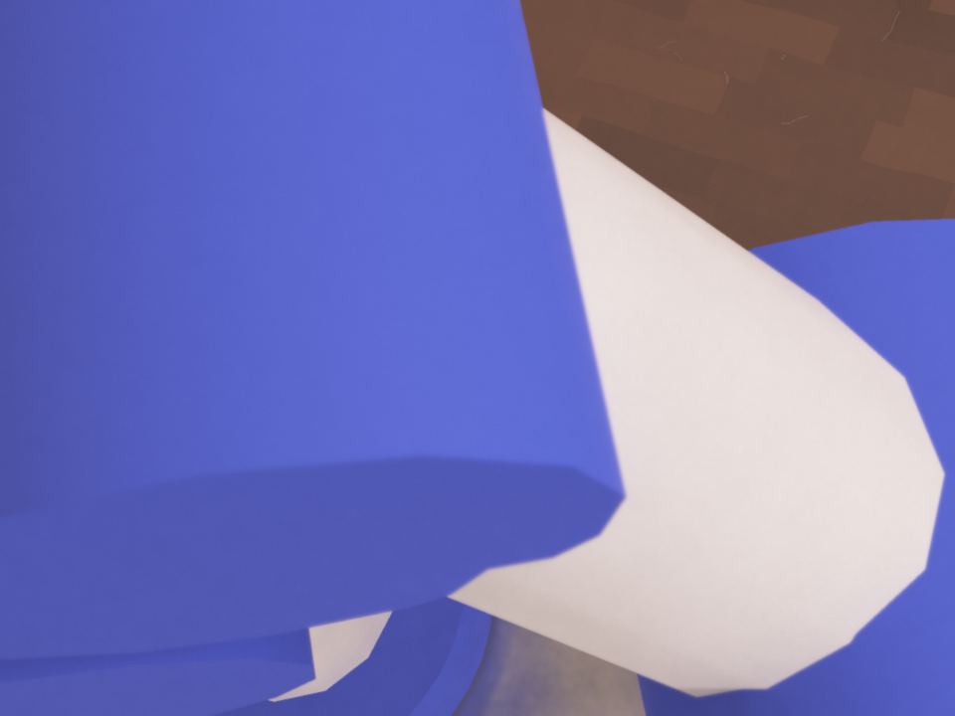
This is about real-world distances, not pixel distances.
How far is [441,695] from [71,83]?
28.9 cm

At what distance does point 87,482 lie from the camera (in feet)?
0.388

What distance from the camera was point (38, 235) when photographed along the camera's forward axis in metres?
0.126

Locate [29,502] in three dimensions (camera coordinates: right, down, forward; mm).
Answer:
(-38, 12, 119)

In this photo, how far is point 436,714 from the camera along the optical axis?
396 millimetres

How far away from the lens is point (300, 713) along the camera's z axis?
1.286 feet

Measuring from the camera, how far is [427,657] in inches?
15.42

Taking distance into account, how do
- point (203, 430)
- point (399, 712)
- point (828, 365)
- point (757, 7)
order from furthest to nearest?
point (757, 7) > point (399, 712) > point (828, 365) > point (203, 430)

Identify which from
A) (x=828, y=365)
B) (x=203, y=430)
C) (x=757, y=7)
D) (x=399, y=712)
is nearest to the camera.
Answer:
(x=203, y=430)

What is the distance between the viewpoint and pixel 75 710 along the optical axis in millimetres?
237

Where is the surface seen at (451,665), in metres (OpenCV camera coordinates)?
(-0.007, 0.087, 0.392)

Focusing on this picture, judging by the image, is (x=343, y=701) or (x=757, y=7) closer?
(x=343, y=701)

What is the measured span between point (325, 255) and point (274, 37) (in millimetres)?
24

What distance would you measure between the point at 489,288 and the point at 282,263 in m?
0.022

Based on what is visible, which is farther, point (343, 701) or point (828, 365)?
point (343, 701)

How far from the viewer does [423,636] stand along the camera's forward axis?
15.50 inches

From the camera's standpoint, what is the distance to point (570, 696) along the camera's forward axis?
0.417 metres

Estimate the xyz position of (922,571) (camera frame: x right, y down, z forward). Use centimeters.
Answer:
(6.7, 3.2, 20.9)

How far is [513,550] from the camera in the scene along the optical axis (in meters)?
0.172

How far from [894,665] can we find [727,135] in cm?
28.8

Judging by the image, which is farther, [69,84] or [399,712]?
[399,712]

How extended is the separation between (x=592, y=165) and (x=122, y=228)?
0.072 metres

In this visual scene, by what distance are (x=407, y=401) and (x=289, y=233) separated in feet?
0.063
